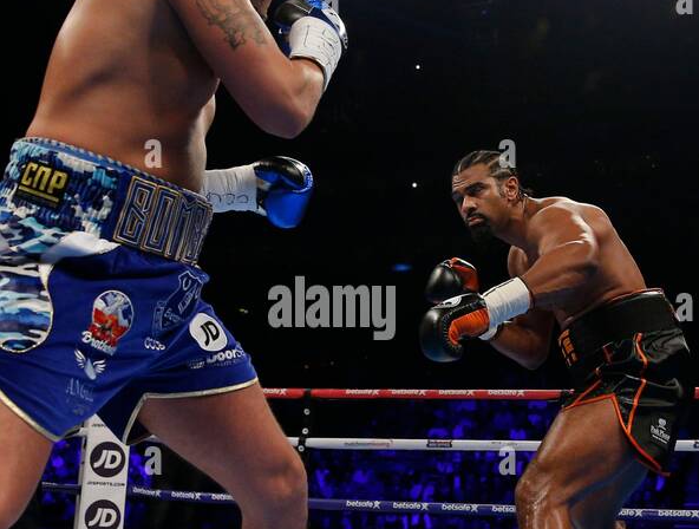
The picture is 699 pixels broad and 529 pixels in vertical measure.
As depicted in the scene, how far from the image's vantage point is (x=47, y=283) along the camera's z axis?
1.40 meters

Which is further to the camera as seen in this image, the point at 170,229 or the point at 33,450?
the point at 170,229

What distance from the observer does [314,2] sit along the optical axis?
1.83m

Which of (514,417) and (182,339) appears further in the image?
(514,417)

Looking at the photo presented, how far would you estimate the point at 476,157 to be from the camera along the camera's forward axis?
289cm

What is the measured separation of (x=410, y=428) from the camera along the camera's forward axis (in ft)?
35.4

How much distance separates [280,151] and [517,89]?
103 inches

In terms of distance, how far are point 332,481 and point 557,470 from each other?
7.98 meters

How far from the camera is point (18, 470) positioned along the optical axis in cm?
128

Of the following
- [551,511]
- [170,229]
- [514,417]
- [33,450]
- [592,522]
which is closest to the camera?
[33,450]

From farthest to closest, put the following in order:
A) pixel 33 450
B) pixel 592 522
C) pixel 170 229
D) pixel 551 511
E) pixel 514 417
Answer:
pixel 514 417
pixel 592 522
pixel 551 511
pixel 170 229
pixel 33 450

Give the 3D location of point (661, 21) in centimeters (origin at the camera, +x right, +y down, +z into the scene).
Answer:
(310, -238, 1012)

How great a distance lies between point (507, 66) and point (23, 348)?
32.5 feet

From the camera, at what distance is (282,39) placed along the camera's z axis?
1.80 metres

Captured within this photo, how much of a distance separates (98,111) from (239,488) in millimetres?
685

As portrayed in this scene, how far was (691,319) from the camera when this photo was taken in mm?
10255

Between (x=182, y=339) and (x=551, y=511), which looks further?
(x=551, y=511)

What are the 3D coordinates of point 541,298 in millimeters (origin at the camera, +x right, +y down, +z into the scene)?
(485, 88, 2505)

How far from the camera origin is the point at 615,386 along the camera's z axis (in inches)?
102

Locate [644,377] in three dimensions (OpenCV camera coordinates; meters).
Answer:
(0.78, 0.30, 2.60)

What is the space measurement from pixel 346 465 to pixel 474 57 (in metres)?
4.57

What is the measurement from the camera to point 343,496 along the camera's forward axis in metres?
9.74

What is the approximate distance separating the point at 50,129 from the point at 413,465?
8.87 m
